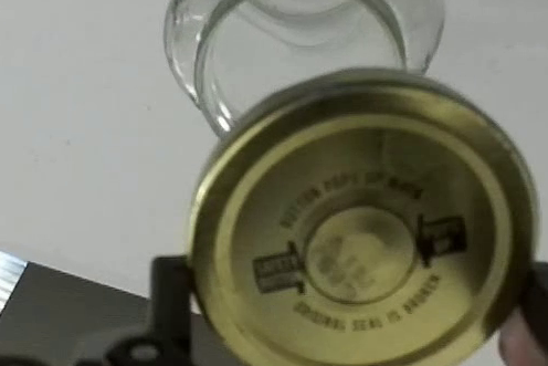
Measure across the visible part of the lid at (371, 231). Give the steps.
Actual size ~ 6.4 cm
Edges: (190, 231), (535, 231)
Apparent size = 535 - 190 = 345 px
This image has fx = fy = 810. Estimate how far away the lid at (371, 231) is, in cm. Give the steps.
Depth = focal length * actual size / apparent size = 810 * 6.4 / 345 = 15.0 cm
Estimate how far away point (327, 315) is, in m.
0.157
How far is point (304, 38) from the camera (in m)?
0.221
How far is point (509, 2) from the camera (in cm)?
37.4
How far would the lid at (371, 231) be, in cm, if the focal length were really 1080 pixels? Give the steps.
Depth = focal length * actual size / apparent size = 1080 * 6.4 / 345 = 20.0 cm
